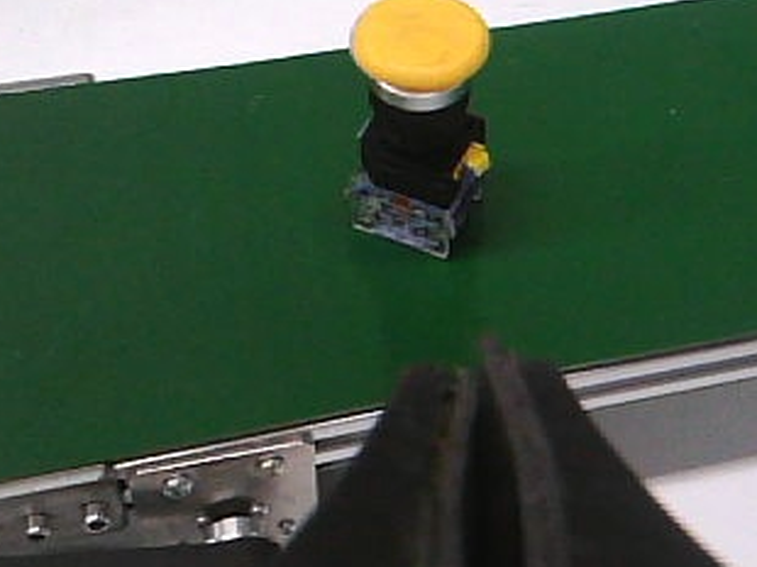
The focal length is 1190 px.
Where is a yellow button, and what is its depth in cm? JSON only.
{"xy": [423, 40], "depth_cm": 31.0}
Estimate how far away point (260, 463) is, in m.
0.322
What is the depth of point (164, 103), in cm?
40.5
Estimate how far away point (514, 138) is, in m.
0.398
